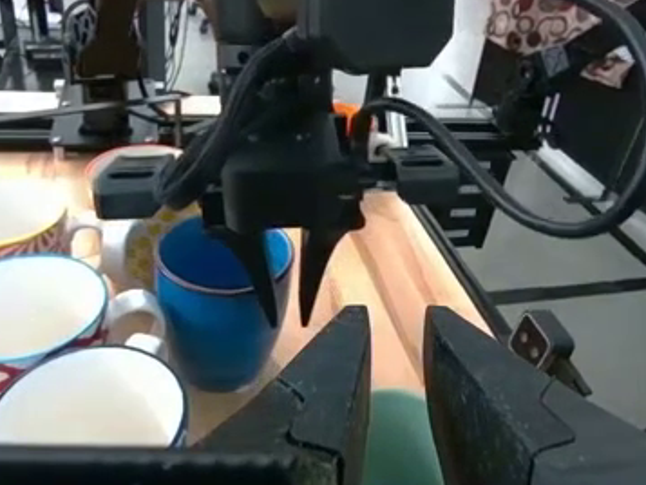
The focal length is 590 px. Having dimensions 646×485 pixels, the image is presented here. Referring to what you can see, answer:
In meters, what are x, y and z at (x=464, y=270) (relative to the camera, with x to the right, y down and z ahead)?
(0.155, 0.031, 0.638)

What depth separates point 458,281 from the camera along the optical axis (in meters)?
0.623

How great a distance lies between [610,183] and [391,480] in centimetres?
278.7

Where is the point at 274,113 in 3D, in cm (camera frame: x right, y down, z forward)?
(-2.1, -5.7, 25.9)

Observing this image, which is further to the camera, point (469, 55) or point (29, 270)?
point (469, 55)

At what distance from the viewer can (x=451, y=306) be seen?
0.587m

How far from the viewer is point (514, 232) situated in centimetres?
243.1

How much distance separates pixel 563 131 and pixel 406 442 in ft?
9.801

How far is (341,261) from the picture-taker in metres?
0.627

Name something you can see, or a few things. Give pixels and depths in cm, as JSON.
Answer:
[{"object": "blue mug", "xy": [210, 308], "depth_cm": 35.7}]

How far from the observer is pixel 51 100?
0.840 m

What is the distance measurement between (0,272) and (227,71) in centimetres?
17.5

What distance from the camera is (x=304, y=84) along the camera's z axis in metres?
0.258

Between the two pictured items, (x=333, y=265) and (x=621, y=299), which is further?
(x=621, y=299)

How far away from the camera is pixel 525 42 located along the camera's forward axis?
293.9 centimetres

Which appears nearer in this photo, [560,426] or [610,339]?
[560,426]

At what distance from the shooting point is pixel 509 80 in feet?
2.939
